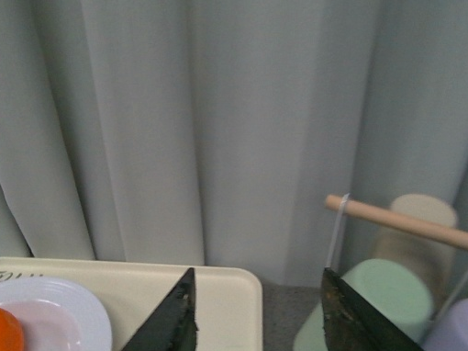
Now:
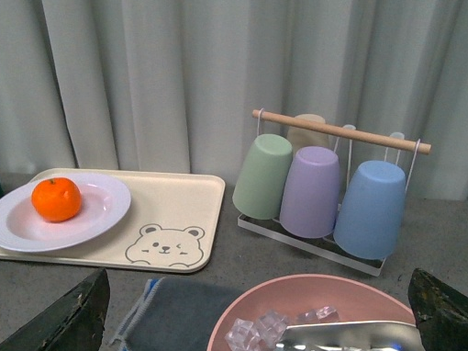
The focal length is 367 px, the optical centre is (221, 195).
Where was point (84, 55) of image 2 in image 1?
[22, 96]
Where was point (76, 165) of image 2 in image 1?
[29, 253]
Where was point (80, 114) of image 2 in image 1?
[25, 187]
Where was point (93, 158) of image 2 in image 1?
[53, 245]
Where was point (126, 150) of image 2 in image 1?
[104, 232]
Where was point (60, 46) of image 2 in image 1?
out of view
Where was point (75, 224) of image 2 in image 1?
out of view
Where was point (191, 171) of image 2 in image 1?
[206, 260]
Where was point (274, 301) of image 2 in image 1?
out of view
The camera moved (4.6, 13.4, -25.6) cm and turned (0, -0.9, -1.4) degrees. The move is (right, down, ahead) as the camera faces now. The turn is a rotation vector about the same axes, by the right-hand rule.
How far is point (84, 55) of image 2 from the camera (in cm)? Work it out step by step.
Same point in image 1: (22, 96)
Lens distortion: small
Corrected for the turn = (22, 96) rotated by (0, 0.9, 1.4) degrees = (32, 92)
Shift in x = 32 - 84 = -52 px
Pixels from centre = 32 - 221 = -189 px
Depth = (focal length × move right - pixels from centre × move ahead) / shift = (367 × 4.6 - (-189) × (-25.6)) / (-52) = (1688.2 - 4838.4) / (-52) = -3150.2 / (-52) = 60.6 cm
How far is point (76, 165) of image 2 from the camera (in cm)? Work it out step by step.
Same point in image 1: (29, 253)
Lens distortion: small
Corrected for the turn = (29, 253) rotated by (0, 0.9, 1.4) degrees = (35, 248)
Shift in y = 248 - 165 = 83 px
Pixels from centre = 248 - 195 = 53 px
Depth = (focal length × move down - pixels from centre × move ahead) / shift = (367 × 13.4 - 53 × (-25.6)) / 83 = (4917.8 - (-1356.8)) / 83 = 6274.6 / 83 = 75.6 cm
